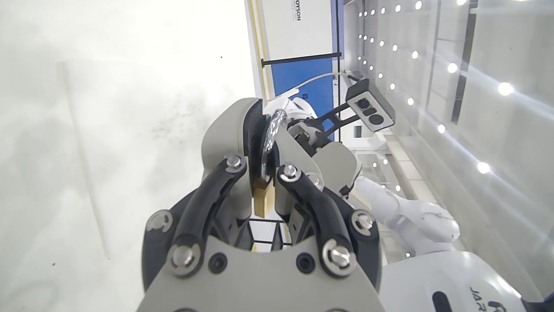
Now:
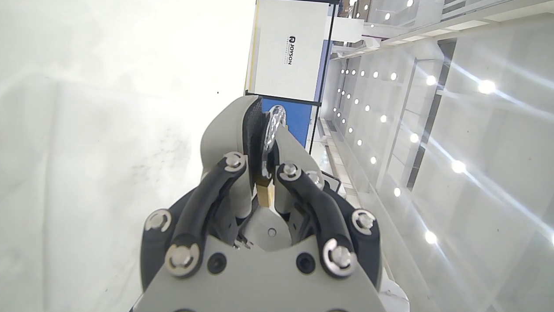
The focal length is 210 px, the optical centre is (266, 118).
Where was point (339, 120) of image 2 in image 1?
[367, 68]
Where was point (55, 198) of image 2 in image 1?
[91, 157]
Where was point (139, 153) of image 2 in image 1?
[156, 118]
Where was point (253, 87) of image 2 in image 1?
[268, 54]
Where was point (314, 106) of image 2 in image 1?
[334, 60]
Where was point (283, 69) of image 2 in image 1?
[293, 28]
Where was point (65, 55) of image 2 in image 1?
[62, 38]
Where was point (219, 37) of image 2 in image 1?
[206, 1]
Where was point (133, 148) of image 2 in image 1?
[149, 114]
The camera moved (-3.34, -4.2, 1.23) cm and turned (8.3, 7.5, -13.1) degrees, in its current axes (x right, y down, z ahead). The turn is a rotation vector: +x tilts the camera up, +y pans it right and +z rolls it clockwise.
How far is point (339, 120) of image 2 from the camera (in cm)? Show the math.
In image 1: (367, 68)
Lens distortion: small
Without the rotation = (367, 68) rotated by (-8.3, -7.5, 13.1) degrees = (339, 120)
Parallax in x = 339 - 339 = 0 px, too small to triangulate
Depth ≈ 1289.1 cm
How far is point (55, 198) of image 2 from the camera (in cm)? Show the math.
In image 1: (91, 157)
Lens distortion: too large to triangulate
Depth ≈ 15.8 cm
